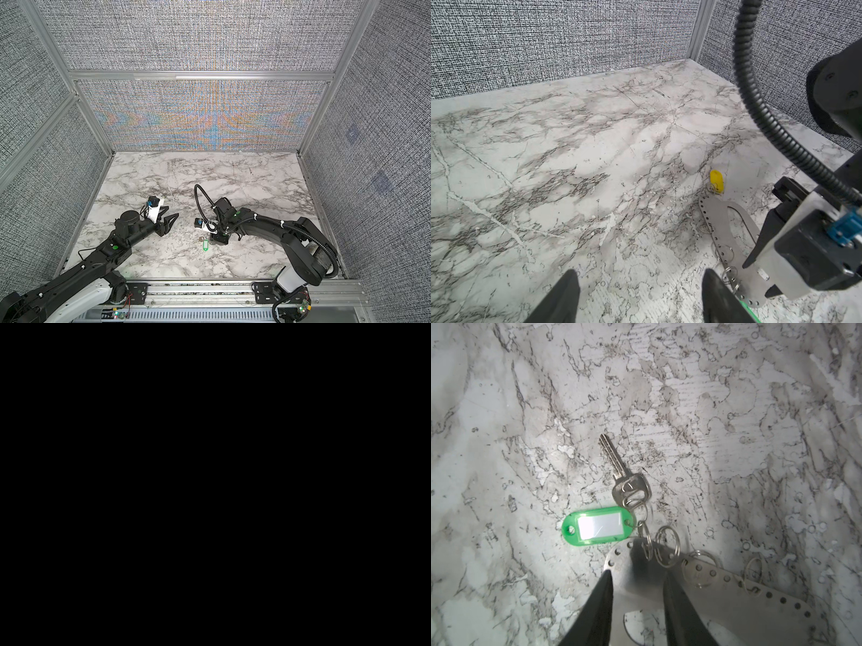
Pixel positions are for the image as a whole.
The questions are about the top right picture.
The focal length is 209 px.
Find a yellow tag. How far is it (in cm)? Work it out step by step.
Pixel: (717, 181)
Opposite edges: (715, 169), (717, 193)
Apparent span = √((717 - 715)² + (193 - 169)²) = 24 px
Real span ≈ 4.2 cm
Depth = focal length × real span / apparent span = 209 × 4.2 / 24 = 36.6 cm
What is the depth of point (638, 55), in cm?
69.0
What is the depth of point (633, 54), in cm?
67.7
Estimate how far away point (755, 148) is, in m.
0.462
